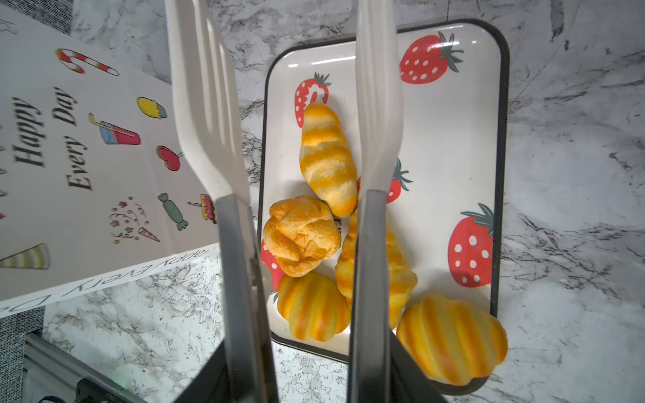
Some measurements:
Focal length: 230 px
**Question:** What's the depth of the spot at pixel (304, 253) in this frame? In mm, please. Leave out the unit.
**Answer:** 253

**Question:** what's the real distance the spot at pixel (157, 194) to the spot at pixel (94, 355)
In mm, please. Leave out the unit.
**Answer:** 439

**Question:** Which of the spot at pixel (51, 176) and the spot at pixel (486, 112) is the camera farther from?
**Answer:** spot at pixel (486, 112)

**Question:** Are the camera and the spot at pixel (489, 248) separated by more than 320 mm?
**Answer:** No

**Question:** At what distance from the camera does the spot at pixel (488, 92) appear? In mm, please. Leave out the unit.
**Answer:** 228

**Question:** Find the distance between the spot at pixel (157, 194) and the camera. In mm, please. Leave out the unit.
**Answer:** 228

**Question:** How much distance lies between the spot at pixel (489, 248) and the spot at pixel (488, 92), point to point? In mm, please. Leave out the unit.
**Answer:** 146

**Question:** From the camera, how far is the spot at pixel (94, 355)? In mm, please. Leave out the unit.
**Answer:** 431

